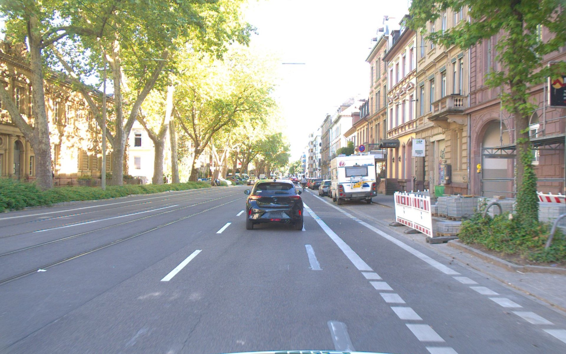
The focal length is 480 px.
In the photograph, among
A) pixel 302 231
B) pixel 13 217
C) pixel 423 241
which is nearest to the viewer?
pixel 423 241

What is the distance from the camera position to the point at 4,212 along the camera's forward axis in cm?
2010

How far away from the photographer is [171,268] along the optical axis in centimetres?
807

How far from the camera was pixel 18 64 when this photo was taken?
39.0 metres

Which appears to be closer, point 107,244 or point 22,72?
point 107,244

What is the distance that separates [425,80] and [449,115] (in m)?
8.62

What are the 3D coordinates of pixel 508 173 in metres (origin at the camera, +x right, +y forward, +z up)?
(9.24, 19.87, 0.01)

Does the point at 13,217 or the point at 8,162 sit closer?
the point at 13,217

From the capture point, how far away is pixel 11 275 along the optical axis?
735 cm

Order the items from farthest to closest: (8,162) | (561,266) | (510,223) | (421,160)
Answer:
(8,162)
(421,160)
(510,223)
(561,266)

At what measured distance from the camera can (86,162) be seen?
53836 mm

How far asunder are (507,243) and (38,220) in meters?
14.6

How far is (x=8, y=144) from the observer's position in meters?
38.5

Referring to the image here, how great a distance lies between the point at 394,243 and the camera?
1171 cm

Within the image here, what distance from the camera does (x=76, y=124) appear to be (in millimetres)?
51525

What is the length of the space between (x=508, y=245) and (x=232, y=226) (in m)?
8.22

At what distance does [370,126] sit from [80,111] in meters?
32.8

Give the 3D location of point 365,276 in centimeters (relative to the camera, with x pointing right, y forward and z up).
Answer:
(123, 749, -153)

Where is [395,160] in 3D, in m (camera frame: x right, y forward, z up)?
(9.58, 42.24, 1.18)

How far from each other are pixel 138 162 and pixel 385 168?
50.1 meters

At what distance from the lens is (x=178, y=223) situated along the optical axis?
619 inches

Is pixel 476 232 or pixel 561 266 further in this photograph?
pixel 476 232

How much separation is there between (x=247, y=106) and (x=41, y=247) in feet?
156
